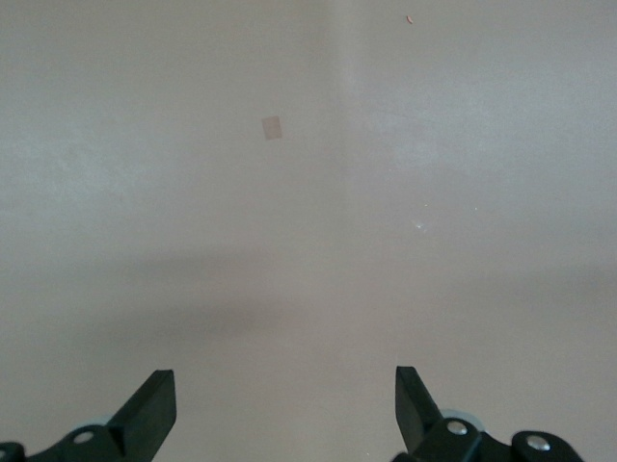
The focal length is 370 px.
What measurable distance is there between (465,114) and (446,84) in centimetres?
4.7

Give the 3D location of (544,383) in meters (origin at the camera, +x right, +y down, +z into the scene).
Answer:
(0.350, 0.224, 0.557)

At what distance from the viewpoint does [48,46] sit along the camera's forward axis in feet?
1.61

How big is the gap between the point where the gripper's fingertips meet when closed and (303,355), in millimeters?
404

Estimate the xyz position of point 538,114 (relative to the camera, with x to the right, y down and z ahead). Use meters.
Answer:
(0.309, -0.165, 0.504)

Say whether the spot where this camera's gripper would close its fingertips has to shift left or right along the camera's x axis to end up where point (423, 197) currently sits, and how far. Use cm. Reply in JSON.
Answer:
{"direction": "right", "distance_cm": 16.6}

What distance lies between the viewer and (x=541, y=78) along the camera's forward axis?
49.8 cm

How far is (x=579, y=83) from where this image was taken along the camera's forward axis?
0.50m

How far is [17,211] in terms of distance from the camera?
521mm

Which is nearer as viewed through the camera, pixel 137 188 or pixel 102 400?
pixel 137 188

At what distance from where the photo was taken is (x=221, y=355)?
0.55m

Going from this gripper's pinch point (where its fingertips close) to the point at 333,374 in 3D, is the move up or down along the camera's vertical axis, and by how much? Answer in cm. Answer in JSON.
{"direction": "down", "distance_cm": 14.6}

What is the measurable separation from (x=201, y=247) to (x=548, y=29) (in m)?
0.55

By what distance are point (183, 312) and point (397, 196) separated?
349 mm

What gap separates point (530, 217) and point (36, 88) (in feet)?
2.30

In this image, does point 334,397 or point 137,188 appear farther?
point 334,397

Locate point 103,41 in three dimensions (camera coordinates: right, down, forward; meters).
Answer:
(-0.276, -0.257, 0.491)

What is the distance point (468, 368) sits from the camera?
554 millimetres

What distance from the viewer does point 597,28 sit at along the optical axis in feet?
1.60

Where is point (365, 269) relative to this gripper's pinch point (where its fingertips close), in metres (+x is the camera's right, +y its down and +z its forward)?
(0.088, -0.013, 0.369)

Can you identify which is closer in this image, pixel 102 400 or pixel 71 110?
pixel 71 110

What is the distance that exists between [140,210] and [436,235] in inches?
16.44

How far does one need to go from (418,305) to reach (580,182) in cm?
28.3

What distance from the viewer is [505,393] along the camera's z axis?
559 millimetres

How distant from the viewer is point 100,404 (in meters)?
0.56
